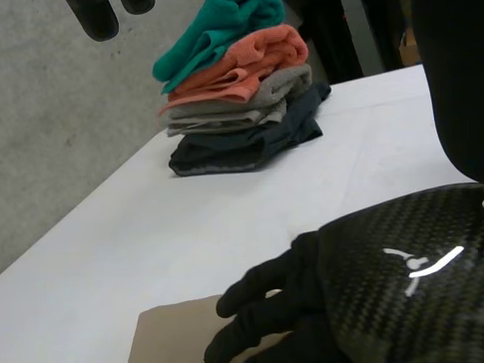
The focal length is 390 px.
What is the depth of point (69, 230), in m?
0.650
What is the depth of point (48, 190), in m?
0.703
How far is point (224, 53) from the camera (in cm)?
56.1
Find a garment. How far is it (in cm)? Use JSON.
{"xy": [272, 49], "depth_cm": 59.2}
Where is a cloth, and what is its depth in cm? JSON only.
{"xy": [238, 152], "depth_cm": 56.8}
